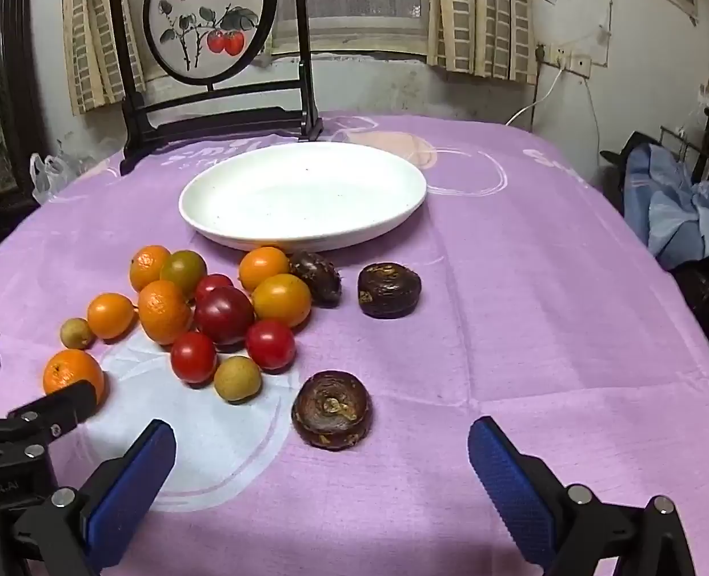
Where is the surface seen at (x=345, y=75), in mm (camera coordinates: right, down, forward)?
(-13, -707, 1015)

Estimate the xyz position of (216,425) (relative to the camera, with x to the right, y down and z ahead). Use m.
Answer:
(-0.077, 0.076, 0.175)

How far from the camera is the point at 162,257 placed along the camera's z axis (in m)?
0.252

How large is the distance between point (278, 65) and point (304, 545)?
1234 mm

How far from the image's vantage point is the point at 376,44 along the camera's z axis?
0.955 m

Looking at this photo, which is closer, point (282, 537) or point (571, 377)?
point (282, 537)

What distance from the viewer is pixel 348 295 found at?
27.2 cm

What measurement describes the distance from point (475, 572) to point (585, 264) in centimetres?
34.3

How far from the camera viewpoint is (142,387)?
0.186 metres

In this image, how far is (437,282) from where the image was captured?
29.3 cm

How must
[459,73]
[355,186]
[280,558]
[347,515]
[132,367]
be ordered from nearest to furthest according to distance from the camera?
[280,558] → [347,515] → [132,367] → [355,186] → [459,73]

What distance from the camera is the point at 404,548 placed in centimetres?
13.0

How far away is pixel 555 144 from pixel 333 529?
4.561 feet

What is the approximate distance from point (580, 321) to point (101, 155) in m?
1.623

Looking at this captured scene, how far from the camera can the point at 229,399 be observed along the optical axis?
0.606 ft

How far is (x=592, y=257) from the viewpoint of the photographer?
35.3 cm

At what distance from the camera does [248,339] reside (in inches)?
8.02

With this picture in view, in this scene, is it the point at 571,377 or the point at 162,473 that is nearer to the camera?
the point at 162,473

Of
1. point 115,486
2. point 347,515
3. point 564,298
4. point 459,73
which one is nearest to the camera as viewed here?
point 115,486

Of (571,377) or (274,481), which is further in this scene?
(571,377)

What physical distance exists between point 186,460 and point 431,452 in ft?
0.434

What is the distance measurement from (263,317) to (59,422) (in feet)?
0.475

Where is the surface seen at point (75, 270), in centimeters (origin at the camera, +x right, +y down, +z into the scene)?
(-27.5, -2.5, 27.0)
